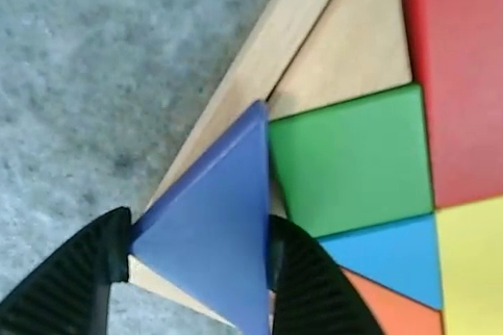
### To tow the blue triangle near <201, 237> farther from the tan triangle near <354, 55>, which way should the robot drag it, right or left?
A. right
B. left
B

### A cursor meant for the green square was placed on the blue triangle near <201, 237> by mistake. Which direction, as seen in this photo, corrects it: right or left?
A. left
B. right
B

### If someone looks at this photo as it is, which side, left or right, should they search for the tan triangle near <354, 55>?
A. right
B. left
A

